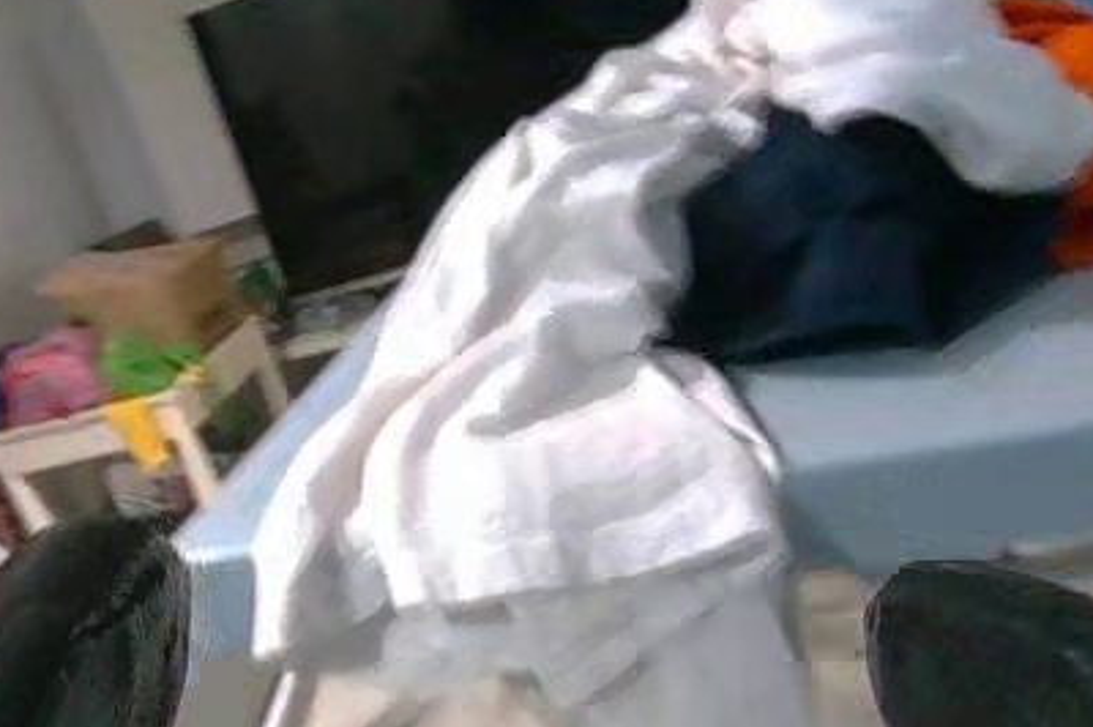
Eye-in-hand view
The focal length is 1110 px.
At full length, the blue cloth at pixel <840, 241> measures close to 12.6 cm.
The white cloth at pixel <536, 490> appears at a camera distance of 34.8 cm.
